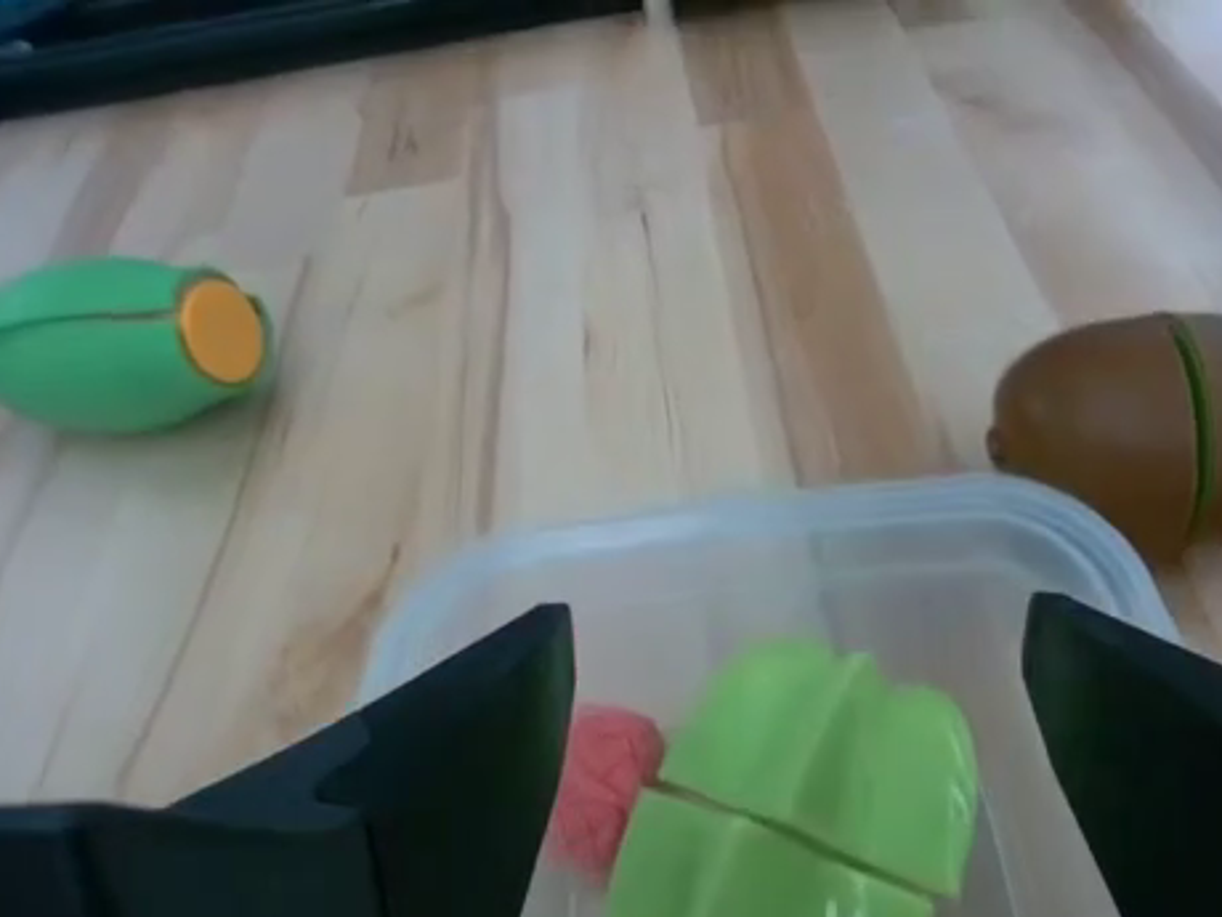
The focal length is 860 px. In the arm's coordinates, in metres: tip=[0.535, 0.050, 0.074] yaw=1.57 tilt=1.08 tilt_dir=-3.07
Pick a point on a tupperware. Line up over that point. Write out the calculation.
Tupperware: pixel (734, 543)
Where the gripper would land: (805, 728)
Error right in the picture: about -0.009 m
Error up in the picture: about 0.031 m
Picture right, in the arm's axes = (cos(yaw), sin(yaw)) = (cos(1.57), sin(1.57)) = (0.001, 1.000)
Picture up, in the arm's axes = (-sin(yaw), cos(yaw)) = (-1.000, 0.001)
Move = error right * picture right + error up * picture up = -0.009 * (0.001, 1.000) + 0.031 * (-1.000, 0.001) = (-0.031, -0.009) m
New position = tip + move = (0.535, 0.050) + (-0.031, -0.009) = (0.504, 0.041) m
Distance to move = sqrt((-0.031)^2 + (-0.009)^2) = 0.032 m
Lined up to begin with (within 0.02 m)? 0.032 >= 0.02, so no
